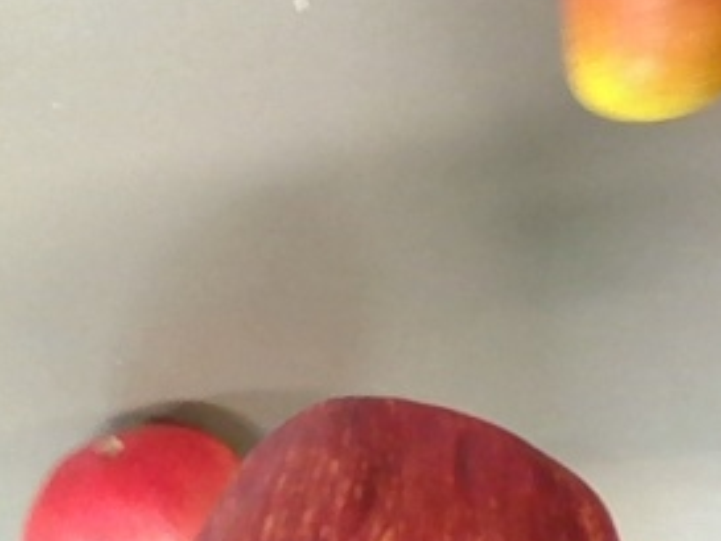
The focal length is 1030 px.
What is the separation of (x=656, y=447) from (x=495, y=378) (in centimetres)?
6.5

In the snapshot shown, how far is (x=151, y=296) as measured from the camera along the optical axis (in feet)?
1.143

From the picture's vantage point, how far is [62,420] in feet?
1.259

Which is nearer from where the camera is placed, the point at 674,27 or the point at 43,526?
the point at 674,27

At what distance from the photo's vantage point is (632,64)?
0.238m

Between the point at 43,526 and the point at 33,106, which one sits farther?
the point at 43,526

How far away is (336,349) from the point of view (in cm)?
35.1

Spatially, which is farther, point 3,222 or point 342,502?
point 3,222

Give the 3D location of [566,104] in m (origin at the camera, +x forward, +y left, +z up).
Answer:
(0.294, -0.060, 0.049)

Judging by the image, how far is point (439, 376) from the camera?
0.352 m

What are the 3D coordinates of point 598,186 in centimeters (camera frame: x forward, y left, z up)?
(30.6, -7.3, 2.6)

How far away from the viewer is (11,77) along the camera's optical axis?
1.021 ft

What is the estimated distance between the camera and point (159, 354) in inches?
14.23

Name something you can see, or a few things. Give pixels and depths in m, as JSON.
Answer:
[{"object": "smaller red fruit", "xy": [125, 523], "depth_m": 0.331}]

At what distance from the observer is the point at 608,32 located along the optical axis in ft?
0.775

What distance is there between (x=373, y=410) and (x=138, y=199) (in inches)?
8.01

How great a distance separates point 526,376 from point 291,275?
8.7cm

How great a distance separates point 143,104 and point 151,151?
0.016 metres
